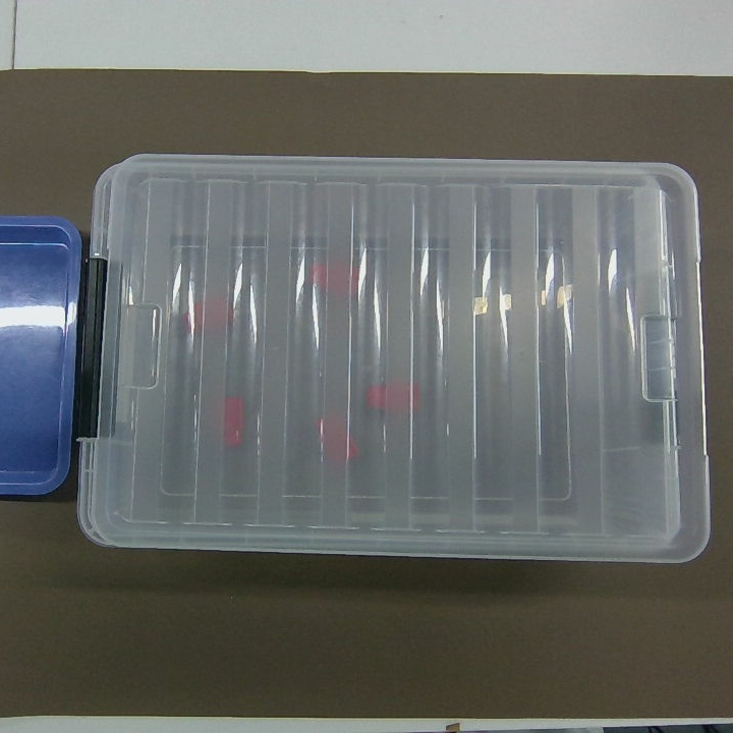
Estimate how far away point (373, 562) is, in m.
0.83
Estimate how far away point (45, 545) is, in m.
0.84
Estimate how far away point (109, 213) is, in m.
0.70
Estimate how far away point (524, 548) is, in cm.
65.3
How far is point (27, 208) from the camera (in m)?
0.88
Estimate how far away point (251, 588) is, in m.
0.83
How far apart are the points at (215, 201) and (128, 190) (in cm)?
8.8
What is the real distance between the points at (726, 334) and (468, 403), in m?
0.42
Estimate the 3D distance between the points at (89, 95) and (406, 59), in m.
0.41
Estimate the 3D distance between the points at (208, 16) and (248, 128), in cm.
16.3
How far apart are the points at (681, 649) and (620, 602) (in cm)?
8.9
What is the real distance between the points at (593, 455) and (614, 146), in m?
0.44
